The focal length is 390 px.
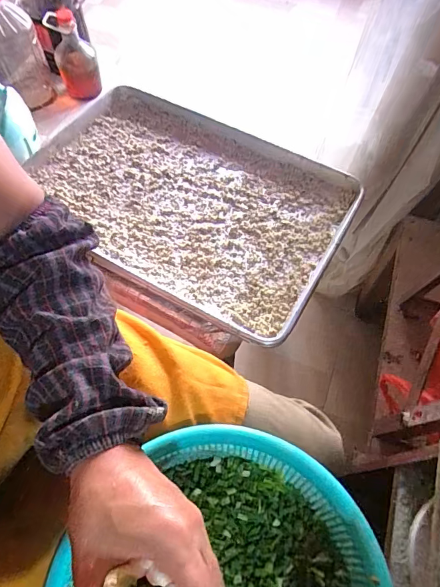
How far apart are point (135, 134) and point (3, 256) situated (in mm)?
664

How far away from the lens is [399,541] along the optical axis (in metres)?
0.422

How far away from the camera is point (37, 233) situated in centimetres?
31.1

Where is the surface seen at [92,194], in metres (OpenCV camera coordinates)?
(-0.259, -0.201, 0.788)

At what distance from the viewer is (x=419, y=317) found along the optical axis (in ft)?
2.344

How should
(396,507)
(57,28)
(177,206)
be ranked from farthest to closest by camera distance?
(57,28), (177,206), (396,507)

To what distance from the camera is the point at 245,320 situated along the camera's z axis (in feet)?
2.092

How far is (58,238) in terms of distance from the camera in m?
0.323

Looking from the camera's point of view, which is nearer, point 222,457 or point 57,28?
point 222,457

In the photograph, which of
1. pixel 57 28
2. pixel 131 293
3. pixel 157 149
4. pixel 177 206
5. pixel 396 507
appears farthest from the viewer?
pixel 57 28

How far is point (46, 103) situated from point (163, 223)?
4.698ft

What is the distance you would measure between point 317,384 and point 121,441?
0.813 meters

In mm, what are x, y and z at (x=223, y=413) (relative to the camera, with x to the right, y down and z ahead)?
(3, 133, 429)

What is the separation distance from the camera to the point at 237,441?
0.394 metres

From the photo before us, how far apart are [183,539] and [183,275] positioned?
0.488 m

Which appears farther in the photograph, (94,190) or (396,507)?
(94,190)

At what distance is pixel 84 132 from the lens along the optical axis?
0.876 m

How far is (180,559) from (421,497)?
330 mm

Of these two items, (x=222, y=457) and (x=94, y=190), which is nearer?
(x=222, y=457)

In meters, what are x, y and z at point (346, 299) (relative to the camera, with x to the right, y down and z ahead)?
(0.356, 0.016, 1.097)

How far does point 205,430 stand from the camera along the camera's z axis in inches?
15.53

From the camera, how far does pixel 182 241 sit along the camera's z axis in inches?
28.48

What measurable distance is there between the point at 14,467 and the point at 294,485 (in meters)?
0.270
